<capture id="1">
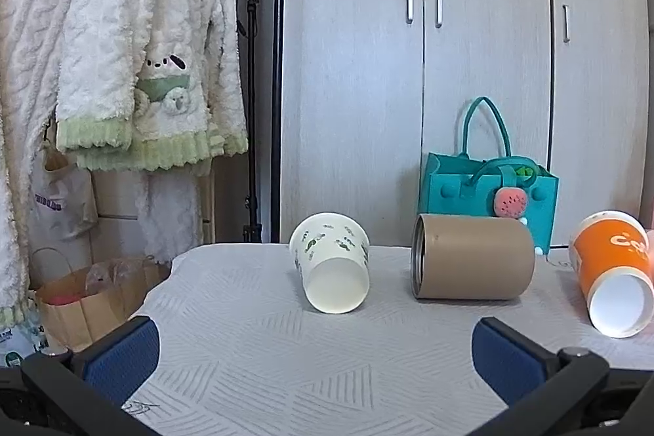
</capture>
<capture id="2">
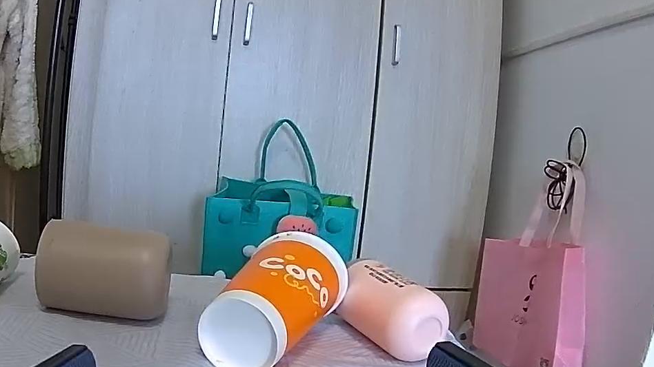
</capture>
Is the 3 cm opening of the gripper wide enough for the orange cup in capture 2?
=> no
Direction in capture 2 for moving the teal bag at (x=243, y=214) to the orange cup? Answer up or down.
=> down
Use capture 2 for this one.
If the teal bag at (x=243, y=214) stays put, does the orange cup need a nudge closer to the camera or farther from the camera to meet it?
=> farther
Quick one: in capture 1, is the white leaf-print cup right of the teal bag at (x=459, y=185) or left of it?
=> left
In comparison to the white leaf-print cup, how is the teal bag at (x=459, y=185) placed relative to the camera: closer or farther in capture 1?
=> farther
